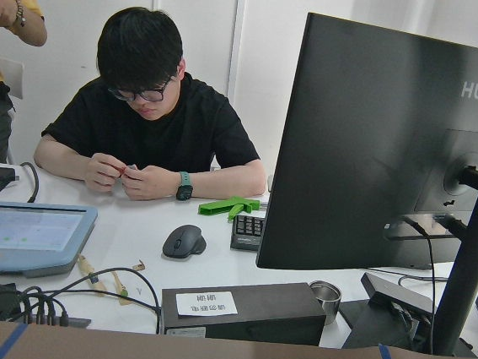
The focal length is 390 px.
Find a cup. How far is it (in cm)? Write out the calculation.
Position in the image: (326, 293)
Edges: (322, 281), (335, 316)
Span in the image = sqrt((335 - 322)^2 + (316 - 281)^2) = 37 px
Actual span ≈ 5.9 cm
Depth = focal length * actual span / span in the image = 390 * 5.9 / 37 = 62.2 cm
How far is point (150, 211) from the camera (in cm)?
91.1
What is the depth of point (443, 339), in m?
0.544
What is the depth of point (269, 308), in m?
0.556
